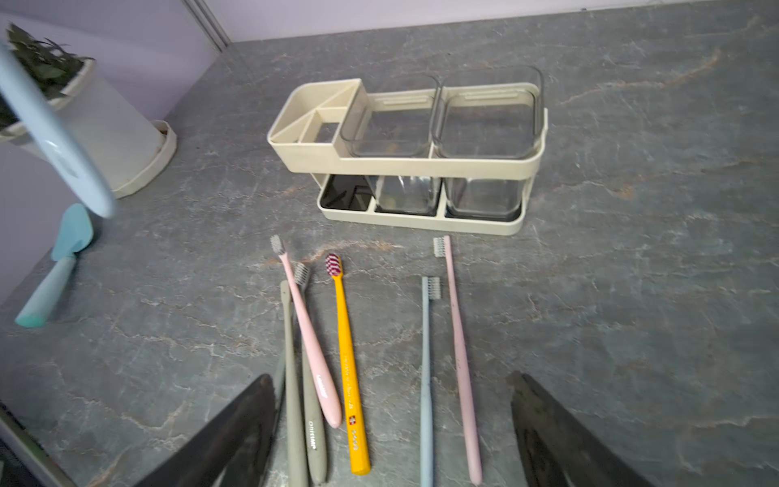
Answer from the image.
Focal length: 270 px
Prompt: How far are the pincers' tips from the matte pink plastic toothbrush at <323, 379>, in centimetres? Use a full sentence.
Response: From the end effector fingertips to the matte pink plastic toothbrush at <323, 379> it is 17.2 centimeters.

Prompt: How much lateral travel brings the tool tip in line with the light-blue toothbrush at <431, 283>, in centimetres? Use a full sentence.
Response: The side-to-side move that centers the gripper on the light-blue toothbrush at <431, 283> is 3.7 centimeters right.

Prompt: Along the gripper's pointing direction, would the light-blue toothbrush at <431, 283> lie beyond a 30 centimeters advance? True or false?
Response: False

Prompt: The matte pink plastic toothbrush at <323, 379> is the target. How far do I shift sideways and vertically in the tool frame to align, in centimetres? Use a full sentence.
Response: It's 6.2 centimeters left and 12.6 centimeters down in the gripper's frame.

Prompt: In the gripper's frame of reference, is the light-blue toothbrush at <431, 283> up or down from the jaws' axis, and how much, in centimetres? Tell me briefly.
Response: The gripper should go 6.6 centimeters down.

